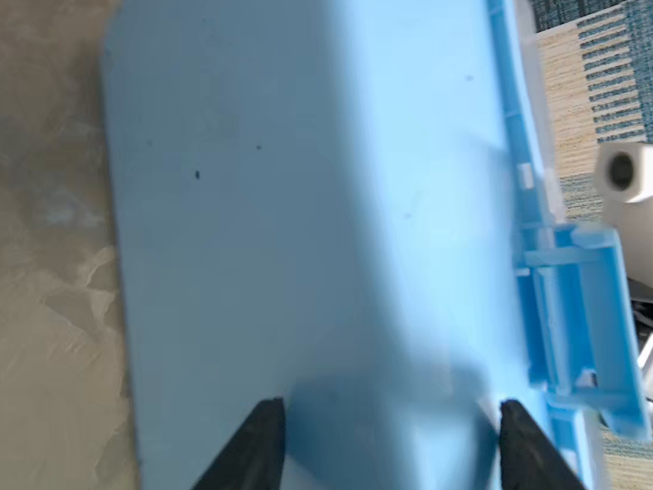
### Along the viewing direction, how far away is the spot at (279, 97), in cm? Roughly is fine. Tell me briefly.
Depth: 9cm.

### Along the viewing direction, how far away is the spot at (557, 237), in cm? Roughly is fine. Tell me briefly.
Depth: 11cm.

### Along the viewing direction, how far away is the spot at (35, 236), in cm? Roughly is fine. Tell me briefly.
Depth: 16cm.

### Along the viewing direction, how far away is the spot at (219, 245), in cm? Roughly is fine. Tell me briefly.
Depth: 12cm.

